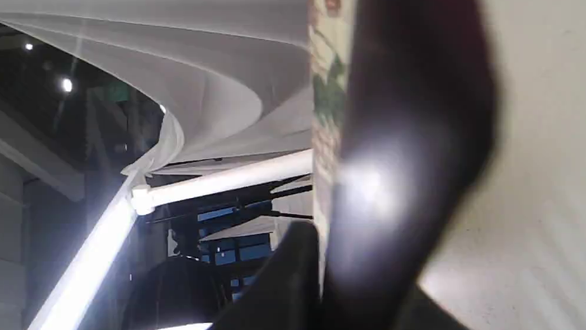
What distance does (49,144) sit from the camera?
5.14 metres

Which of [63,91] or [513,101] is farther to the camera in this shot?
[63,91]

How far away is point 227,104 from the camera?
236.7cm

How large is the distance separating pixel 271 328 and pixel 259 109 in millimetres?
2365

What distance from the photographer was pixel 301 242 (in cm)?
10.5

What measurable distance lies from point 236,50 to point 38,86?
3.59 metres

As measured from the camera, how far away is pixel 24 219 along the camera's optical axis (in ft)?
15.85

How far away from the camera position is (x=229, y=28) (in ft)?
6.22

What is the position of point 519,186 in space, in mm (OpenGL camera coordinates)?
(141, -14, -329)

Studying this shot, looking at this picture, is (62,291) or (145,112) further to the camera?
(145,112)

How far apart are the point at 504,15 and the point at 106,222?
0.43 meters

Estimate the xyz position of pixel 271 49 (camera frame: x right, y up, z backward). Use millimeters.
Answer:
(-84, 441, -2046)

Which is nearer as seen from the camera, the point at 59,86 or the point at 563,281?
the point at 563,281

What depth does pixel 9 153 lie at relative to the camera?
4.63m

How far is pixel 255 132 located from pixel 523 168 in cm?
233.6

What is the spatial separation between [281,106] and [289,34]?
520mm

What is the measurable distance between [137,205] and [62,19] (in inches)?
53.11

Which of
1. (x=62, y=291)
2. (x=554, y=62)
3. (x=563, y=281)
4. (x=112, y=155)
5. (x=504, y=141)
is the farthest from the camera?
(x=112, y=155)

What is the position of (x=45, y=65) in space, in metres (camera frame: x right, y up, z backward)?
(-2.073, 0.836, -4.671)

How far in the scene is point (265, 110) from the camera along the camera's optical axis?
2441 mm

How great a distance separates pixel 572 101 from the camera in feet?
0.84

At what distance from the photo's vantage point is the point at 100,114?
5835 millimetres

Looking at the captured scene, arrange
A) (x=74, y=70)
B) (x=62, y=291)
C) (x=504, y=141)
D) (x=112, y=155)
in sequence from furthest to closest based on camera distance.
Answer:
(x=112, y=155), (x=74, y=70), (x=62, y=291), (x=504, y=141)
